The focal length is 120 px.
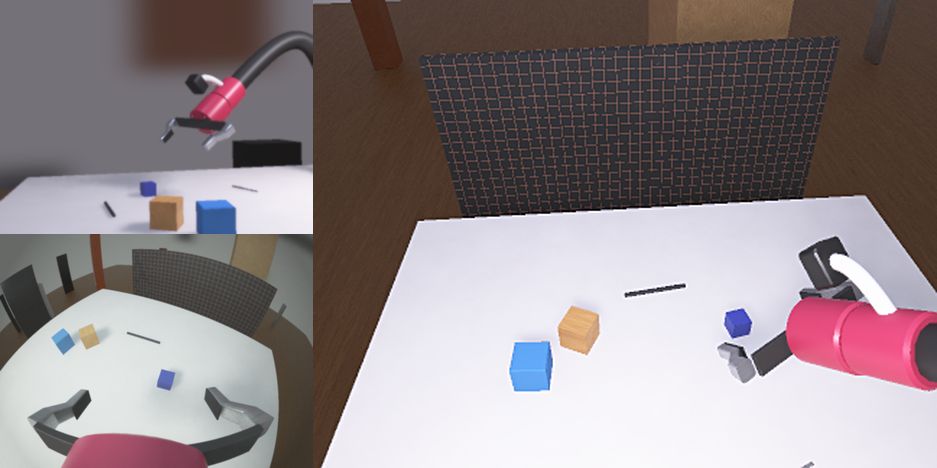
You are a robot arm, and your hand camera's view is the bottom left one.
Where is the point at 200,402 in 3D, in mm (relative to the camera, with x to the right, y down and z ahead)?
(75, 88, 189)

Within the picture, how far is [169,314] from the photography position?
0.355m

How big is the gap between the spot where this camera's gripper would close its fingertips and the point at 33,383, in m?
0.287

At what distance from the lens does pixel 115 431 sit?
150 millimetres

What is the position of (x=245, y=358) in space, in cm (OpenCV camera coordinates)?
(22.6, 2.0, 25.7)

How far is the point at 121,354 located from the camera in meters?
0.247

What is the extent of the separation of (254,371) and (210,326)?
0.175 metres

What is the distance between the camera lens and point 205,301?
1.810 ft

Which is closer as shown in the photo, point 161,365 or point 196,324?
point 161,365

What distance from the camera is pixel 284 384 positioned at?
98.9 cm

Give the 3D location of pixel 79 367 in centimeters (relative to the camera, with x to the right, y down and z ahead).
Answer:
(-15.8, 3.5, 21.9)

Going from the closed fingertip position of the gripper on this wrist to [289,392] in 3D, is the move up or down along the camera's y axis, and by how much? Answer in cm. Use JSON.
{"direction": "down", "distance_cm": 53.0}

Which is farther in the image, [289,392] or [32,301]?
[289,392]

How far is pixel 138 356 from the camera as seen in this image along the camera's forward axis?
0.247m

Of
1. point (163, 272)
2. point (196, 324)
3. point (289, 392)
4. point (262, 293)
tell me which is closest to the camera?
point (196, 324)

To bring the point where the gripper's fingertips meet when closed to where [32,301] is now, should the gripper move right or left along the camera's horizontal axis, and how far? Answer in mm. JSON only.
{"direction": "left", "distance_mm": 1335}

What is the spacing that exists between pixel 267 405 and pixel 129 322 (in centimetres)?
39.9

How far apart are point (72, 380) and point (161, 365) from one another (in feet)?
0.587

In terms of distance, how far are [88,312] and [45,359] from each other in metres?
0.209

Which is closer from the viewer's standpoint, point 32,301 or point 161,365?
point 161,365

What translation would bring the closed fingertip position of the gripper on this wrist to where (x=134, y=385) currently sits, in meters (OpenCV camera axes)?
(-0.029, 0.019, 0.104)

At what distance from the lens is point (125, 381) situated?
0.686 feet

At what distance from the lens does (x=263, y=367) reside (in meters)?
0.241

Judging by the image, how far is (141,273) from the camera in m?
0.615

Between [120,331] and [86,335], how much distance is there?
8.9 centimetres

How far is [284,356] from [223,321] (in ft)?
6.820

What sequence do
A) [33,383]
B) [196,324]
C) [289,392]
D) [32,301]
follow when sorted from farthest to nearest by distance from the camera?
[289,392]
[32,301]
[196,324]
[33,383]
